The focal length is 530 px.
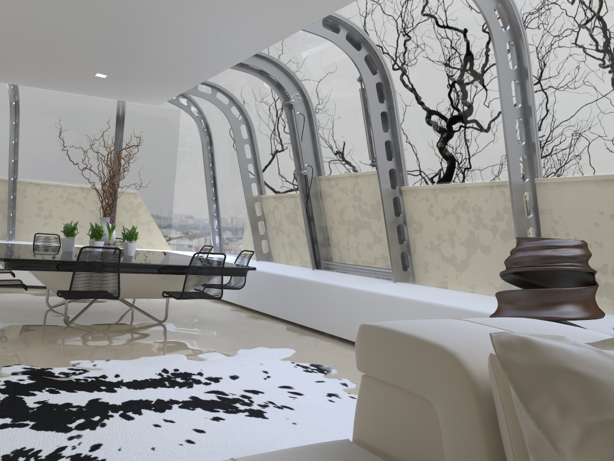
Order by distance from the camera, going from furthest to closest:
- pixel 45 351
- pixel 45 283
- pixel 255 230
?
1. pixel 255 230
2. pixel 45 283
3. pixel 45 351

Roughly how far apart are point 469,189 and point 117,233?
6.53 meters

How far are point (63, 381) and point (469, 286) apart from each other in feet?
11.7

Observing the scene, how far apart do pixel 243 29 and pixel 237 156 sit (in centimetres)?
341

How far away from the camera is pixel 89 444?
2637mm

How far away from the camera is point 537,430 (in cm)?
120

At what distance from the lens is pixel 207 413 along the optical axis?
3209 mm

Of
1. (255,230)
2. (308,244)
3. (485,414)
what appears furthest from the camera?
(255,230)

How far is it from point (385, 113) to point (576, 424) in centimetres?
476

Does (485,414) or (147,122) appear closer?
(485,414)

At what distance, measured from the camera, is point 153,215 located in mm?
9445

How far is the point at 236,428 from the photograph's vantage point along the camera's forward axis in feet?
9.86

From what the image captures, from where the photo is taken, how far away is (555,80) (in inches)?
159

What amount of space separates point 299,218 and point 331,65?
223 centimetres

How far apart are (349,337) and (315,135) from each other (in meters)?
2.56

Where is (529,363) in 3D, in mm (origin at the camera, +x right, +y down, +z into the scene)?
(504, 300, 1203)

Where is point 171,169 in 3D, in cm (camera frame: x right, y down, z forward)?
(-238, -107, 931)

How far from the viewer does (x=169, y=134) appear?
9.12 metres

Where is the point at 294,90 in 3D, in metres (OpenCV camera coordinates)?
(-0.15, -1.72, 6.58)

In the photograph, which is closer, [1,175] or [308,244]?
[308,244]

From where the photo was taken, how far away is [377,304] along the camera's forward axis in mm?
5432

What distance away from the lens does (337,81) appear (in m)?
6.06

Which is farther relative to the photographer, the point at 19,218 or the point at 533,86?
the point at 19,218
